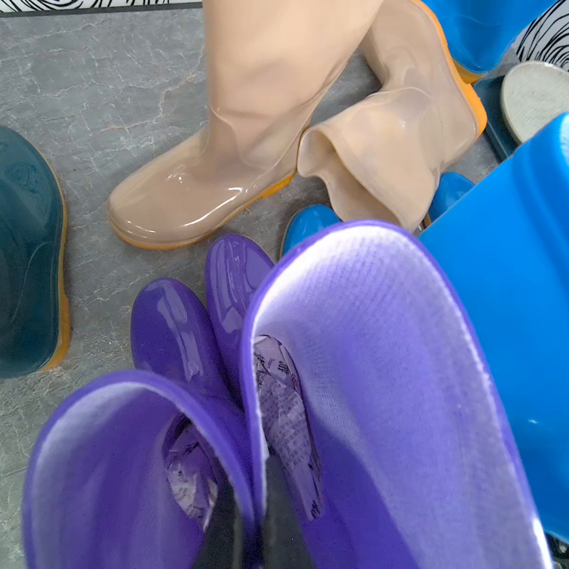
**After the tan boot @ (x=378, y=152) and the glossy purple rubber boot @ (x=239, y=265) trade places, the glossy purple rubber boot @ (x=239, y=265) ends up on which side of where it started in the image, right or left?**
Right.

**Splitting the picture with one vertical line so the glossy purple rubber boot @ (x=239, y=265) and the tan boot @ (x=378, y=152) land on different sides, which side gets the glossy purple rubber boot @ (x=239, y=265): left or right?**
Left.

